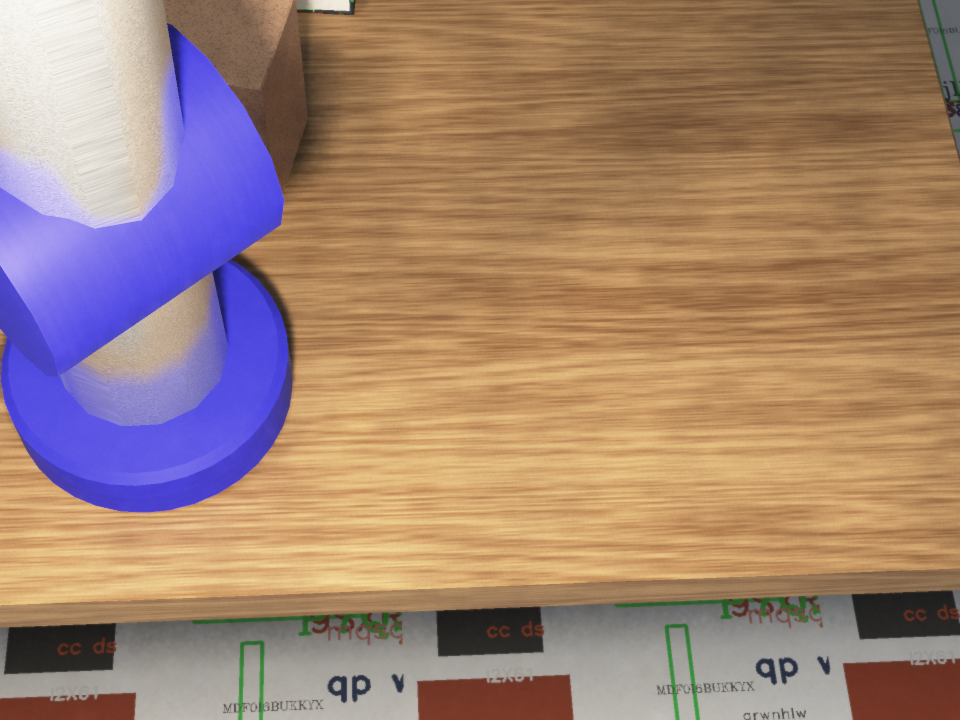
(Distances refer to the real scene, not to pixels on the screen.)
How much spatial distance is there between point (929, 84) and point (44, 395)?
1.579 ft

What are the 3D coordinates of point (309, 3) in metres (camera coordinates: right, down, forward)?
(-0.091, -0.191, 0.832)

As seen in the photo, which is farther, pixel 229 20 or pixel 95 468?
pixel 229 20

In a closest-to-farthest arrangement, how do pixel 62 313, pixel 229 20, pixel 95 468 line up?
pixel 62 313, pixel 95 468, pixel 229 20

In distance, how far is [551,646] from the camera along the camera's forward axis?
1.311m

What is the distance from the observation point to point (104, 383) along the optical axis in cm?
63.5

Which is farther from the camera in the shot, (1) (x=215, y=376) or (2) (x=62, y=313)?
(1) (x=215, y=376)

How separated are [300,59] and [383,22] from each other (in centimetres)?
9.2

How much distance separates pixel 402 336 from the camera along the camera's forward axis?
734 mm

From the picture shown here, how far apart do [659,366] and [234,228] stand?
0.786 ft

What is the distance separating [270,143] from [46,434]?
0.171m

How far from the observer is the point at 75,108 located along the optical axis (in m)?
0.481

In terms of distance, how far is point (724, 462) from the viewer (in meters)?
0.706

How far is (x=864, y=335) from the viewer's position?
0.743m

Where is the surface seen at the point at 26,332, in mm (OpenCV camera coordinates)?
(-165, -10, 564)

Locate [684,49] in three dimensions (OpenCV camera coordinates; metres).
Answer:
(0.109, -0.166, 0.831)

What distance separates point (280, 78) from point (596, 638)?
72.3cm

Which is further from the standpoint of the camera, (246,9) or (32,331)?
(246,9)

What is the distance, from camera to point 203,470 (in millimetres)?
662

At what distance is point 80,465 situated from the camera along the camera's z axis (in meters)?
0.657

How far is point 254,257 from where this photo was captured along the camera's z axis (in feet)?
2.475

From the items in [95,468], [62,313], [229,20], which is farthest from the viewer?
[229,20]

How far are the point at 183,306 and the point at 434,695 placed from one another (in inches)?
29.20
